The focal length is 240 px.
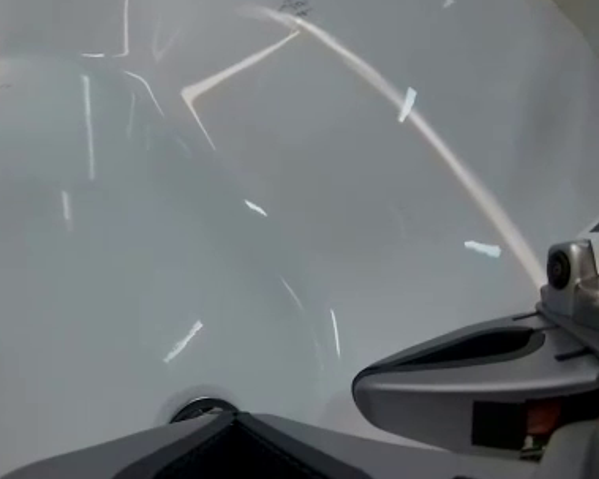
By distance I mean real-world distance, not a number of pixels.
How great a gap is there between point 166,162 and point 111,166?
0.064 m

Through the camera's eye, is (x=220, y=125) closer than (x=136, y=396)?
No

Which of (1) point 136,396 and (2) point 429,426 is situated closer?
(2) point 429,426

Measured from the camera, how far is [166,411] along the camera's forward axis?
0.354ft

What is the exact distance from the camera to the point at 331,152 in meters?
0.253

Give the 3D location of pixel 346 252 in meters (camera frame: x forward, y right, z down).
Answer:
(0.252, 0.048, 0.012)

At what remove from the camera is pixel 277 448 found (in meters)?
0.061

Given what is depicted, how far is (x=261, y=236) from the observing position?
0.261 m

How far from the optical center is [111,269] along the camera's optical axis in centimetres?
13.9

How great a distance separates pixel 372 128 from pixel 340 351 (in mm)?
220

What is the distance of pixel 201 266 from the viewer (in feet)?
0.638

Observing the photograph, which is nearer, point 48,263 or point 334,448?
point 334,448

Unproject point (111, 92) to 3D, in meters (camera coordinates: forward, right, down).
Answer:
(0.270, -0.252, -0.238)

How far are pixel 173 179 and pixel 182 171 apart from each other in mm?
20

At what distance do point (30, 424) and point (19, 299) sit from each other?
81mm

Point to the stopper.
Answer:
[199,411]

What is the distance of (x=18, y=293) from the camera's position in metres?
0.082

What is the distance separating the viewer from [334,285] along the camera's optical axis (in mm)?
251
